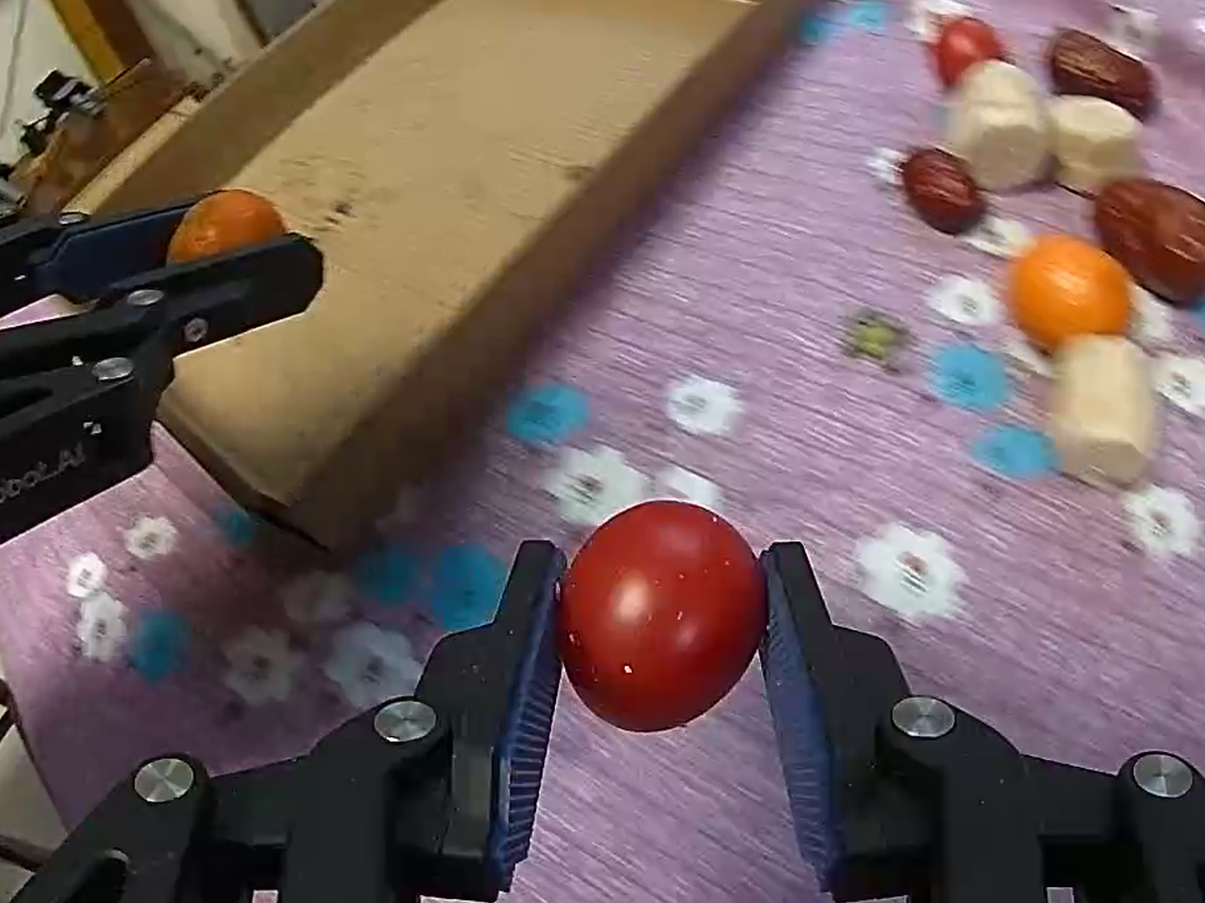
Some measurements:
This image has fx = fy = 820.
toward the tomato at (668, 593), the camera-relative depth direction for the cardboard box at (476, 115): closer
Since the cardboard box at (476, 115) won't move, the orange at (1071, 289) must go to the left in the image to meet it.
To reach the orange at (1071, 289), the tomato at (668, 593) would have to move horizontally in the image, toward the right.
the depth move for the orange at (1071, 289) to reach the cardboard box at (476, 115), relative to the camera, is farther
